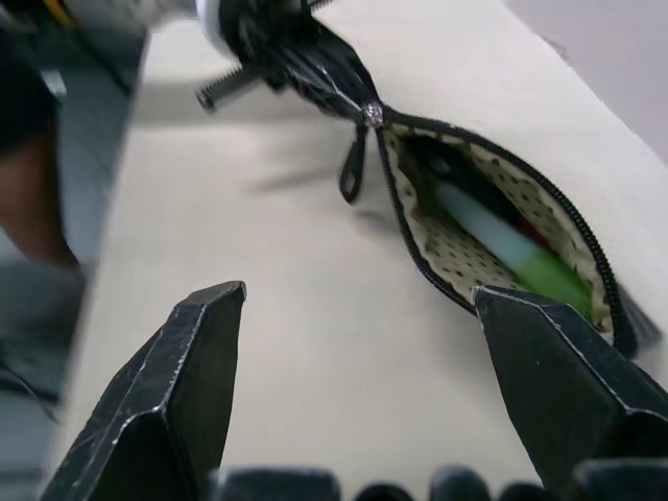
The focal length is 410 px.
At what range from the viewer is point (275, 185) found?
28.6cm

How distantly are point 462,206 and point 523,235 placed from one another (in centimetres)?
3.3

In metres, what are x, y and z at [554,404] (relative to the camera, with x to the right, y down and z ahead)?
(0.039, 0.027, 0.071)

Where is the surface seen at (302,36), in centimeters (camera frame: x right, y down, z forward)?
(-1.5, -11.6, 22.3)

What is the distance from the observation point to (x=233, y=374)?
0.086 metres

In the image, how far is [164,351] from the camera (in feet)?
0.220

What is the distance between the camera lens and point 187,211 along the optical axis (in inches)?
10.76

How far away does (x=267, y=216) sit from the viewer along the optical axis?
0.889ft

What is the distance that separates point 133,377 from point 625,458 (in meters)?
0.074

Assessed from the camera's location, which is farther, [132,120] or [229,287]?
[132,120]

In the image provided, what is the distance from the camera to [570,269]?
181 millimetres

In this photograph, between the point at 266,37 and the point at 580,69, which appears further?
the point at 580,69

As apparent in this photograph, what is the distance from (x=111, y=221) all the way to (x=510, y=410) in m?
0.259

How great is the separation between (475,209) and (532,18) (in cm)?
39.3

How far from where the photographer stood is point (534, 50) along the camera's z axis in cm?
42.8

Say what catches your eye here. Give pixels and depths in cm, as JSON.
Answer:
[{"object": "red marker", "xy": [535, 235], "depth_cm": 19.6}, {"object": "highlighter", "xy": [508, 251], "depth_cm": 20.1}]

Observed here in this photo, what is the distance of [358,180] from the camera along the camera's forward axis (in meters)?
0.268

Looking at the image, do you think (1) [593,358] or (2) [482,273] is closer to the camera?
(1) [593,358]
